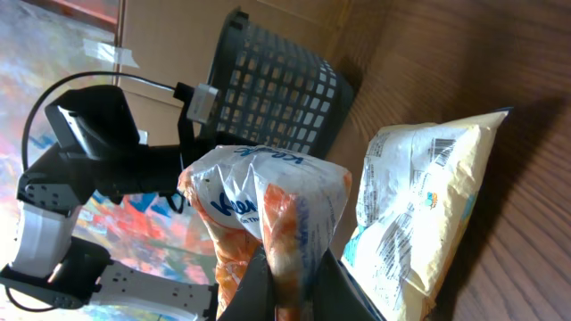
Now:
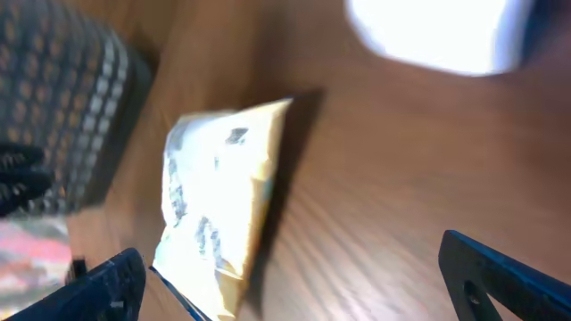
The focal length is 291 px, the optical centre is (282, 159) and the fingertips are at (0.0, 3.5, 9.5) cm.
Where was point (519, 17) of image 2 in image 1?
out of view
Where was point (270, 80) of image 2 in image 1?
[483, 93]
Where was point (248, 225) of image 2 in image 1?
[441, 240]
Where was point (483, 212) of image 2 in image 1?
out of view
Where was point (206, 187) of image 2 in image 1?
[400, 196]
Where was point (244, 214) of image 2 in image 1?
[439, 228]
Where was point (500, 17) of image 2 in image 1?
out of view
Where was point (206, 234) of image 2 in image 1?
[395, 241]
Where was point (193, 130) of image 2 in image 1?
[393, 140]
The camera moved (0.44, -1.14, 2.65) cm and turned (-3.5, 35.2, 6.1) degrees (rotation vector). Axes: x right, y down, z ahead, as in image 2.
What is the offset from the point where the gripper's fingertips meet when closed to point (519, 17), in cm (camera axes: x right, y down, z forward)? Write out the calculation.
Match in image 1: out of view, so can't triangulate
Estimated depth ~ 16.7 cm
Right of the camera ~ 13.8 cm
Down from the camera ~ -8.3 cm
From the fingertips = (right, down, depth) - fingertips = (13.8, -8.3, 16.7) - (0.0, 3.5, 9.5) = (13.8, -11.8, 7.2) cm
Is that point where the fingertips would close? no
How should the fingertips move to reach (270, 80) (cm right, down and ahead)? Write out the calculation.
Match in image 1: (483, 93)
Lens distortion: small
Corrected for the turn = (483, 93) rotated by (3.5, -35.2, -6.1) degrees = (273, 78)
Shift in x = 273 - 270 = 3 px, too small to triangulate
Estimated depth ~ 30.2 cm
Right of the camera = (x - centre x) * depth / focal length = (270 - 282) * 30.2 / 291 = -1.2 cm
Down from the camera = (y - centre y) * depth / focal length = (80 - 159) * 30.2 / 291 = -8.2 cm
From the fingertips = (right, down, depth) - fingertips = (-1.2, -8.2, 30.2) - (0.0, 3.5, 9.5) = (-1.2, -11.7, 20.7) cm
Is that point where the fingertips would close? no
